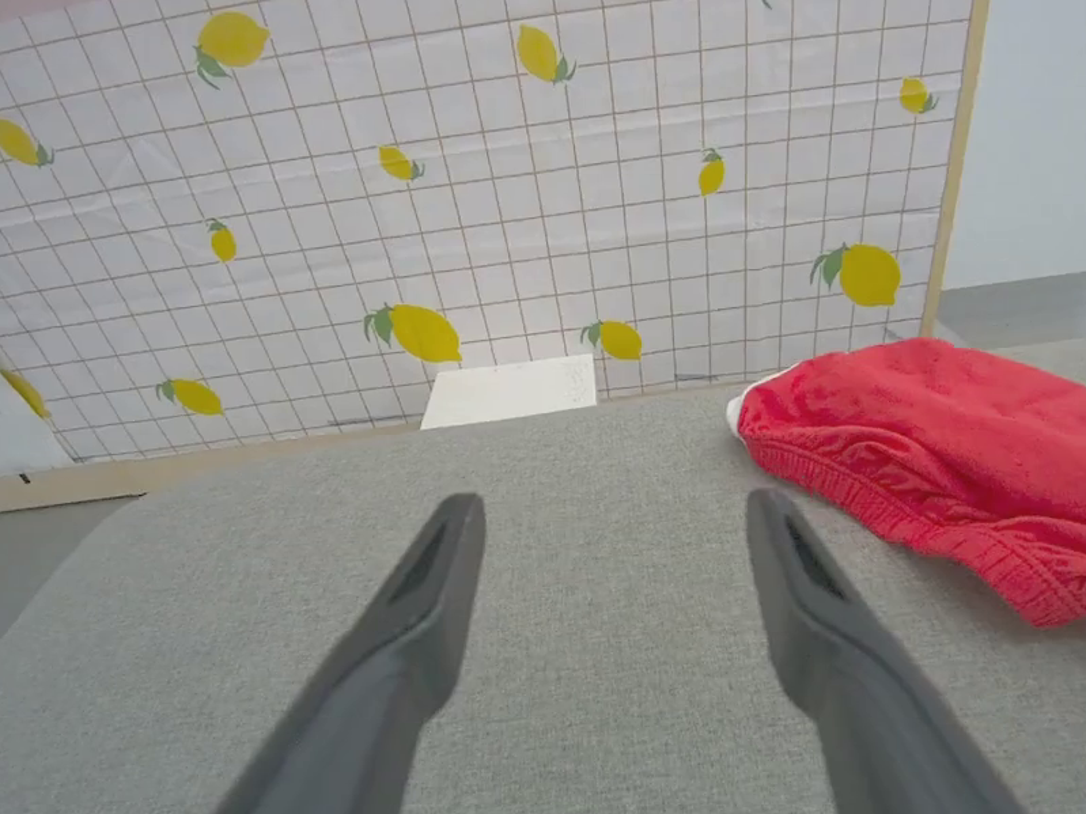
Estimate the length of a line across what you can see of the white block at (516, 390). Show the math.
Actual size: about 21.7 cm
Edge pixels: (429, 400), (595, 381)
Apparent size = sqrt((595 - 429)^2 + (400 - 381)^2) = 167 px
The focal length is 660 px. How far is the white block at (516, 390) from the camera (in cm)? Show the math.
Distance from the camera = focal length * actual size / apparent size = 660 * 21.7 / 167 = 85.8 cm
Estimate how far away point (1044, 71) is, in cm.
88.0
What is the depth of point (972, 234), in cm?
100.8
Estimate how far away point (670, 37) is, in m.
0.685
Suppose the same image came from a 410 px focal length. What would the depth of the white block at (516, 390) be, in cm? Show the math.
Distance from the camera = focal length * actual size / apparent size = 410 * 21.7 / 167 = 53.3 cm
